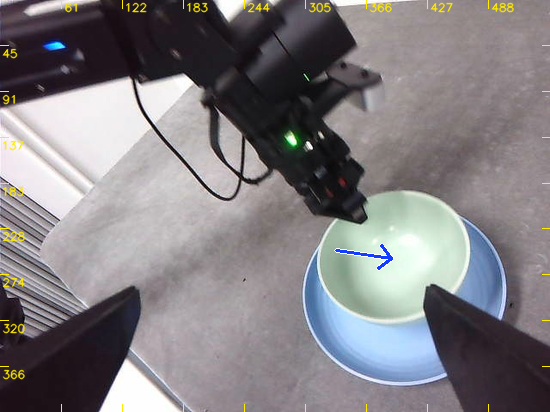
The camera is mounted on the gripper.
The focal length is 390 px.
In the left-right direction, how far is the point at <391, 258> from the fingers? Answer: 0.113 m to the right
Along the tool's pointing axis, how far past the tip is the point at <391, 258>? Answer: 0.249 m
